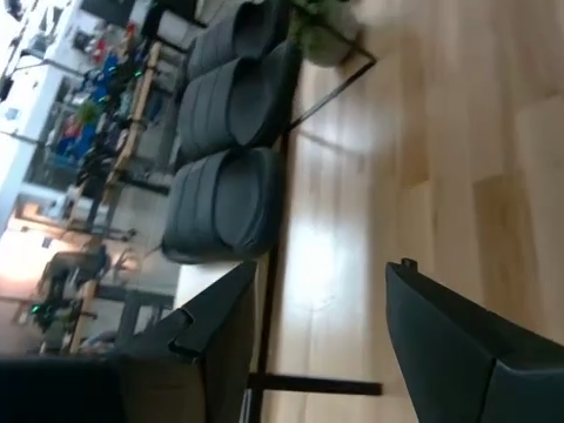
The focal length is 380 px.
Q1. Could you estimate how far pixel (55, 256) is from the camera?
A1. 319.8 centimetres.

Q2. Please report the distance between the lens and pixel (415, 262).
A2. 37.2 centimetres.

Q3. Please tell me the depth of pixel (203, 250) as seen from the camera.
A3. 33.6 centimetres.

